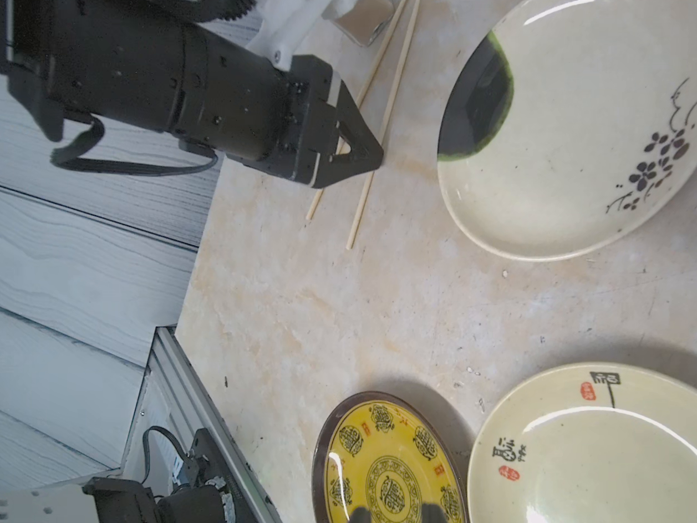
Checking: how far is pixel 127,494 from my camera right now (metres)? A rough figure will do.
Relative to the camera, pixel 127,494 sits at a depth of 0.37 m.
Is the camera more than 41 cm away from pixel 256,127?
No
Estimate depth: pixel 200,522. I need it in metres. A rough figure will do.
Looking through the camera, pixel 200,522 is about 0.38 m away.
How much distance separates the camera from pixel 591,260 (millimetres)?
Pixel 591,260 sits 197 mm from the camera.
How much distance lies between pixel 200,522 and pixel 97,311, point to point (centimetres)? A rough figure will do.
The 3D distance between pixel 200,522 and pixel 97,311 comes to 32 cm.
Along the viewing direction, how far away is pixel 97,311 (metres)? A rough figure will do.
From the lens, pixel 97,311 is about 0.56 m away.
